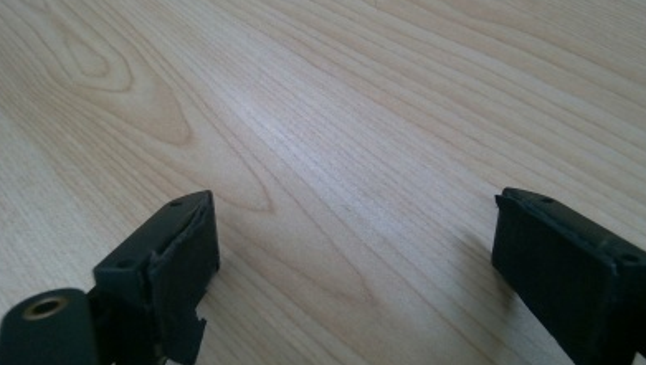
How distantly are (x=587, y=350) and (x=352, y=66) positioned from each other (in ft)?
0.381

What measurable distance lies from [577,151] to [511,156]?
0.080 feet

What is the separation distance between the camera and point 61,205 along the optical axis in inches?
4.61

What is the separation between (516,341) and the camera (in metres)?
0.098

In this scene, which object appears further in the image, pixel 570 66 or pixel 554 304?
pixel 570 66

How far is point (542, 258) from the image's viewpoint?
7.4 cm

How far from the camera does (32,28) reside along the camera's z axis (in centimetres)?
15.4

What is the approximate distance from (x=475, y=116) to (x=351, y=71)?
50 millimetres

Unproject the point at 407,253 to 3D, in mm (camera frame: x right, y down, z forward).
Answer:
(26, 22, 109)

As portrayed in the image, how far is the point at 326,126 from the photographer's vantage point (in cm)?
12.9

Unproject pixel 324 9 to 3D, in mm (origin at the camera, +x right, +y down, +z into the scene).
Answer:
(1, -78, 160)

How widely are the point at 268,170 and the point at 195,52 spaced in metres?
0.066

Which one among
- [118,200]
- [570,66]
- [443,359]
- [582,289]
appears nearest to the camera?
[582,289]

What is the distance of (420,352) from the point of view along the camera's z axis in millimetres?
97

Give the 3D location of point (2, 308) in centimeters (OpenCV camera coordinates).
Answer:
(-9.2, 3.6, 10.4)

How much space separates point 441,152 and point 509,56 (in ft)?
0.192

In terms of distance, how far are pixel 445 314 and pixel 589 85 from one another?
0.110 metres

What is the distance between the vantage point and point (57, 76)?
142 mm

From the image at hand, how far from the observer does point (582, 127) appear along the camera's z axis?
13.0 cm

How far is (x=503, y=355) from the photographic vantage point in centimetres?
9.7

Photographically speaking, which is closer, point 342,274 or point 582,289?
point 582,289

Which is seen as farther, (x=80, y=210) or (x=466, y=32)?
(x=466, y=32)

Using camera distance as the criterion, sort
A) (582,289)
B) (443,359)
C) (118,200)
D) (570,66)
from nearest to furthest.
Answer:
(582,289) → (443,359) → (118,200) → (570,66)
